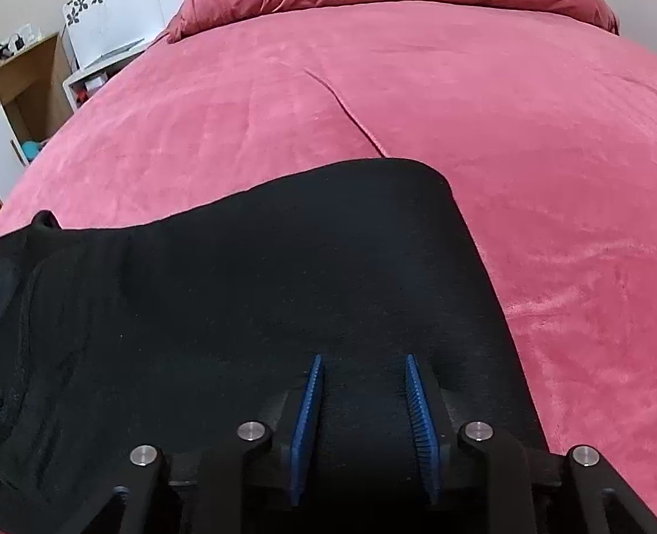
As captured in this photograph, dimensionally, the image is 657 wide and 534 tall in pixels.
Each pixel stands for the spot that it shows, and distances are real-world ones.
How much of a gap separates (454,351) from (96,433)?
0.142m

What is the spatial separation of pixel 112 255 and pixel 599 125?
441mm

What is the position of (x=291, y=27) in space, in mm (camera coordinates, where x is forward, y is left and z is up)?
(663, 92, 520)

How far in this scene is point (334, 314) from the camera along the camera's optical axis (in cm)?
13.3

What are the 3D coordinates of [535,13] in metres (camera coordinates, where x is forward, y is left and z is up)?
(0.811, -0.646, 0.829)

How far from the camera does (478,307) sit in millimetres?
127

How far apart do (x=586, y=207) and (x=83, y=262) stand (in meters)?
0.328

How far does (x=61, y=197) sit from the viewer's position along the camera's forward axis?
30.6 centimetres

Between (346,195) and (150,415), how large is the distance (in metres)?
0.128

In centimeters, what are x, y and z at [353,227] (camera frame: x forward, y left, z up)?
(15.5, -1.1, 1.7)

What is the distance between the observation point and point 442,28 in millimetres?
565

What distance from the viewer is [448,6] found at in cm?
79.4

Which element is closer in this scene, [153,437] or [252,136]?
[153,437]

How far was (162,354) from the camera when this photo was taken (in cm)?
13.4

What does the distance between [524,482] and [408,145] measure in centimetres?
25.1

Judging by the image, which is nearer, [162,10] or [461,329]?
[461,329]

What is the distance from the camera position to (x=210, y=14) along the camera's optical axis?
846 mm

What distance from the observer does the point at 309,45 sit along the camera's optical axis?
1.710 ft

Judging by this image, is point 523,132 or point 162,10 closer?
point 523,132

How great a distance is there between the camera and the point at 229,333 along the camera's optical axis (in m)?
0.136

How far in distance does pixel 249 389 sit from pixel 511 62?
1.740ft

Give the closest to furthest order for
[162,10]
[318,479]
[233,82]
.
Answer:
[318,479]
[233,82]
[162,10]

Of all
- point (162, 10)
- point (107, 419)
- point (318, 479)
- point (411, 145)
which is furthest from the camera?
point (162, 10)
